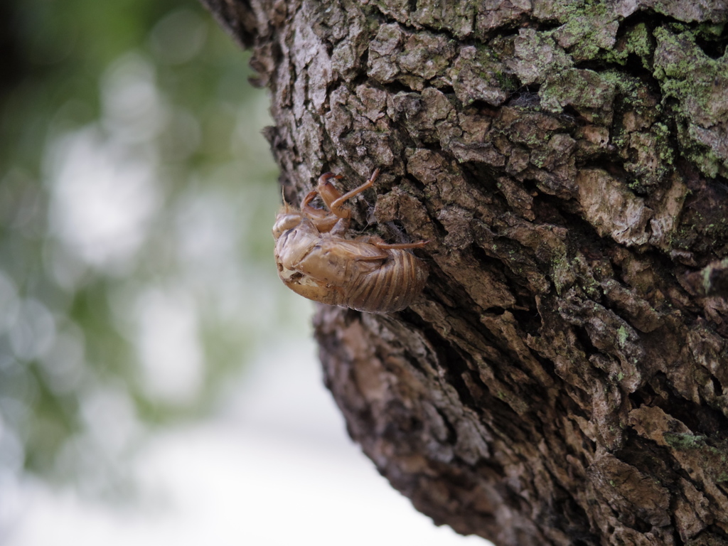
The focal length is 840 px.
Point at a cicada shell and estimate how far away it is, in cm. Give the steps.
Pixel: (343, 256)
Opposite edges: (277, 217), (414, 297)
Apparent span = sqrt((414 - 277)^2 + (297 - 217)^2) = 159 px
True span: about 2.7 cm
Depth = focal length * true span / apparent span = 840 * 2.7 / 159 = 14.3 cm
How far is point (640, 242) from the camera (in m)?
0.12
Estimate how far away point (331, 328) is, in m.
0.17
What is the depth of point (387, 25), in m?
0.13
